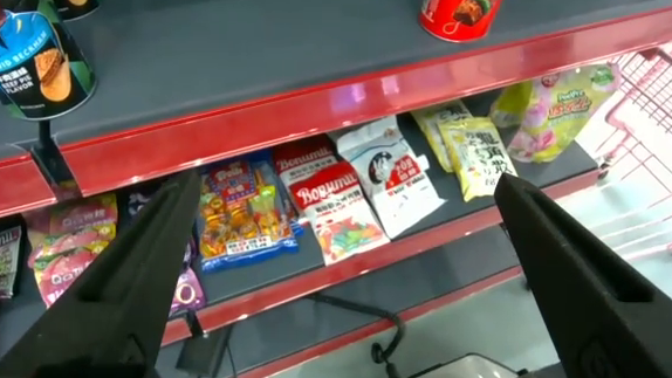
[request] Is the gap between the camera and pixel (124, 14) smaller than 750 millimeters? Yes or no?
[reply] Yes.
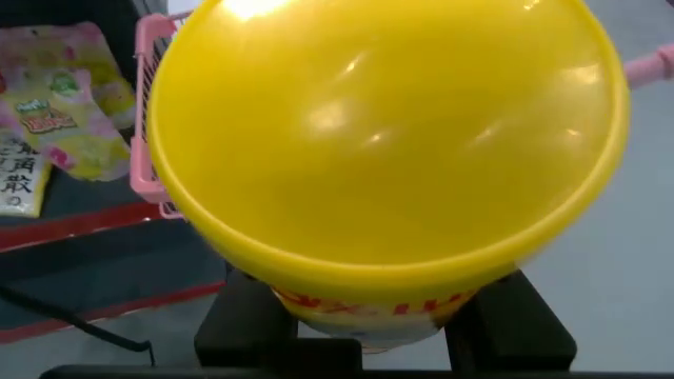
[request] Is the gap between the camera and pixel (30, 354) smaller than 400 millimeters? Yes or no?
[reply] No.
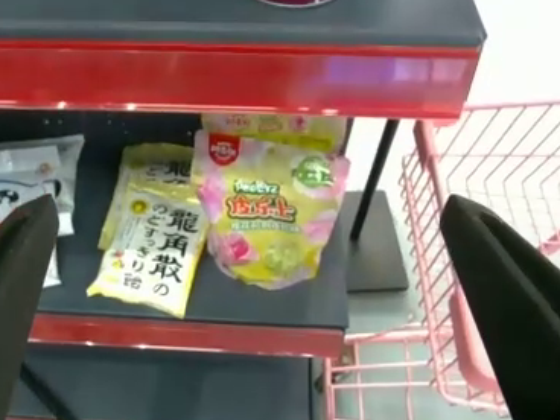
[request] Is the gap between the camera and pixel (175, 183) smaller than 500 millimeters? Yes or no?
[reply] No.
